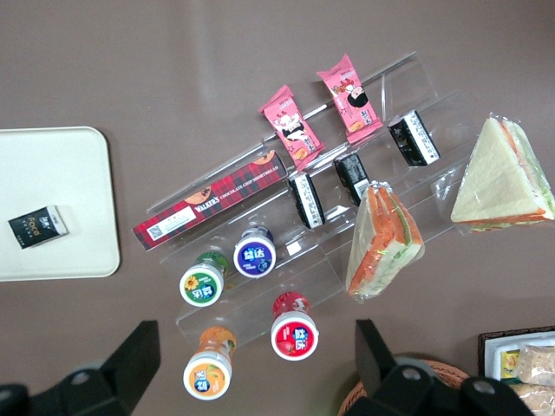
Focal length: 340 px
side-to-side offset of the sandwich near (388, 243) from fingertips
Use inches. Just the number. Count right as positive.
4.8
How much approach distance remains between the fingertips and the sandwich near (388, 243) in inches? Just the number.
7.9
